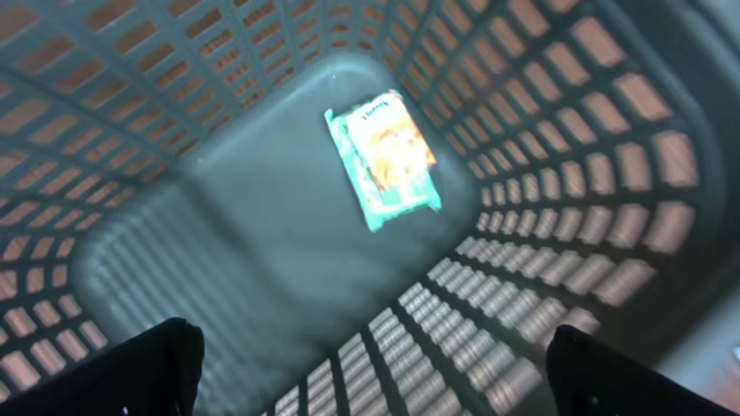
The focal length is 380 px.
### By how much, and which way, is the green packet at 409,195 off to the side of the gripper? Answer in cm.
3.5 cm right

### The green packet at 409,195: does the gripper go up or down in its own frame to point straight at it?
down

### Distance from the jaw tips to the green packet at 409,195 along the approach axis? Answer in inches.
9.5 in

